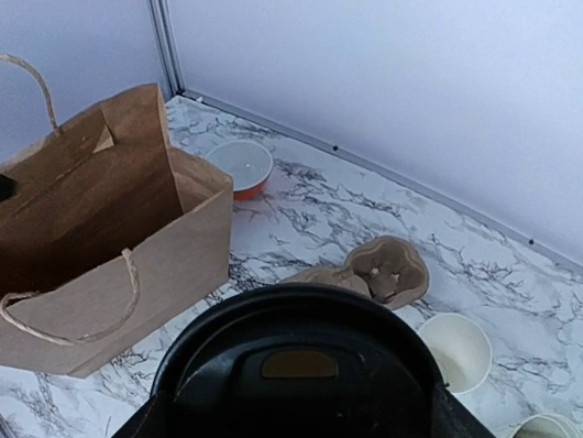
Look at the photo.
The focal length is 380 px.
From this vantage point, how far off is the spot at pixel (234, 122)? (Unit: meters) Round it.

0.76 meters

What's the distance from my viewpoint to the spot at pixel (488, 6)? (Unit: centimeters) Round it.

39 centimeters

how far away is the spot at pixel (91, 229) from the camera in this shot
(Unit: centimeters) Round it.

32 centimeters

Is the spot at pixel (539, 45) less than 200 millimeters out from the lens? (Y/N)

N

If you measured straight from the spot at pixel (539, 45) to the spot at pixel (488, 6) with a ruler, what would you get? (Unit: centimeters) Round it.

8 centimeters

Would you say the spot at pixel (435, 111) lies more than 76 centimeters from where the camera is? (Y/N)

N

